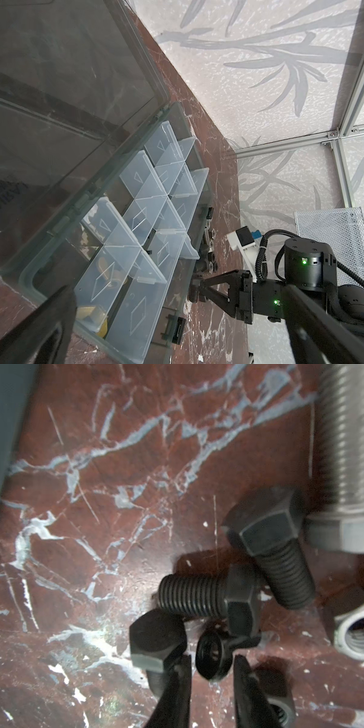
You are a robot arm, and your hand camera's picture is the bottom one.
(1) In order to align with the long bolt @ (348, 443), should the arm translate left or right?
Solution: Right.
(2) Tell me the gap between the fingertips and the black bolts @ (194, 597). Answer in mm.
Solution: 37 mm.
